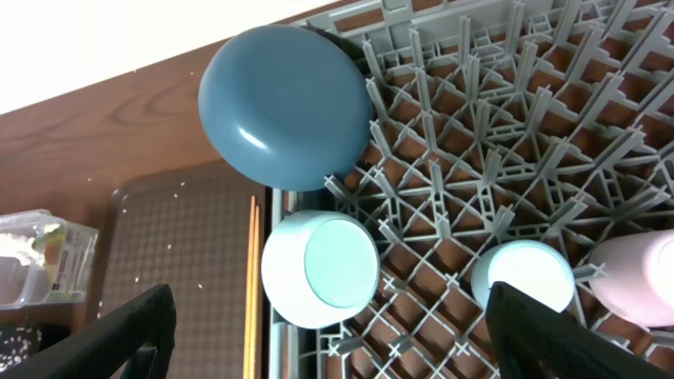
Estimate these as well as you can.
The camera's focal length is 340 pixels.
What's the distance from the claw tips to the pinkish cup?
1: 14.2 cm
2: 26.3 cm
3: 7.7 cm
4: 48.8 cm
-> 2
